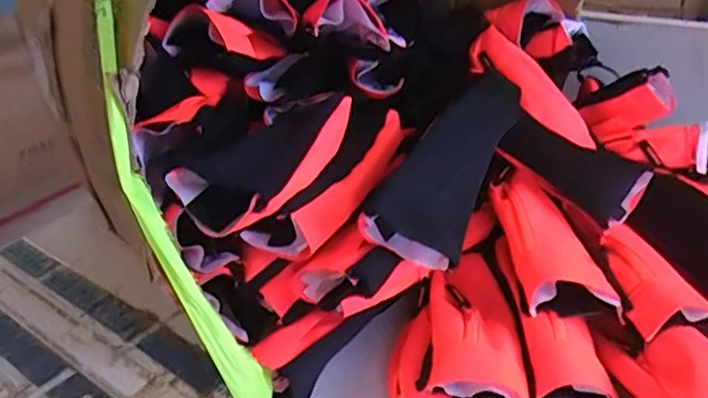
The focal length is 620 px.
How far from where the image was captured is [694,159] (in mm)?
694

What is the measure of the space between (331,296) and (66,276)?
434mm

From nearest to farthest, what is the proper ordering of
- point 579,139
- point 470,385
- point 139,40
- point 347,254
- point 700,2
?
point 139,40 → point 470,385 → point 347,254 → point 579,139 → point 700,2

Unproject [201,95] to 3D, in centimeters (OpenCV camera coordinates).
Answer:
(-16.0, -10.8, 64.7)

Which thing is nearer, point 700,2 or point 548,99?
point 548,99

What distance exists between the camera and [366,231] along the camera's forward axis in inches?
21.94

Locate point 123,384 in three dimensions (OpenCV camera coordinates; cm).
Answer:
(-23.9, 19.2, 63.8)

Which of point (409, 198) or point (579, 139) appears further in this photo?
point (579, 139)

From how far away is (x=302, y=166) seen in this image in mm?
573

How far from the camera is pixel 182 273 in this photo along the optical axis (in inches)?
20.23

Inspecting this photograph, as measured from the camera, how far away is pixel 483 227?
0.698 meters

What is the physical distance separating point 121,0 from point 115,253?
412 millimetres

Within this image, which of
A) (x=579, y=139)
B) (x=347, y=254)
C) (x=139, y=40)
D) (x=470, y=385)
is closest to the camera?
(x=139, y=40)

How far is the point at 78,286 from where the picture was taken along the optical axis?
799 millimetres

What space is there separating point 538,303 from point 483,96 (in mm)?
210

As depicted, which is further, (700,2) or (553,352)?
(700,2)

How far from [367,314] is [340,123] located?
19.8cm

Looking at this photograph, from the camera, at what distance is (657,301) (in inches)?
21.09

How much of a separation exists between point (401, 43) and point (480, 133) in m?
0.206

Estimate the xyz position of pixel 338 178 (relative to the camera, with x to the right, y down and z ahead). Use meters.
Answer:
(-0.016, -0.021, 0.624)

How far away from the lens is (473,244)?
69.0 cm

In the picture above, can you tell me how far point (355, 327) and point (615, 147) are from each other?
0.379 meters

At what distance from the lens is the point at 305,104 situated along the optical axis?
704mm
